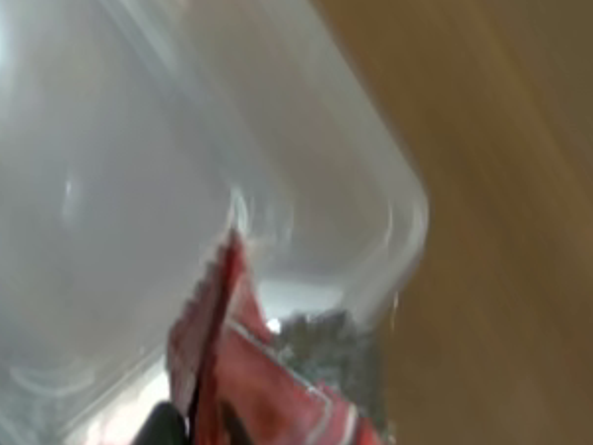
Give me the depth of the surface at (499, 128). 18.6 in.
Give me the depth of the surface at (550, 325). 18.7 in.
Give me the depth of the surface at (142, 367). 11.6 in.
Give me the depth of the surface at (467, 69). 18.2 in.
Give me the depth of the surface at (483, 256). 17.6 in.
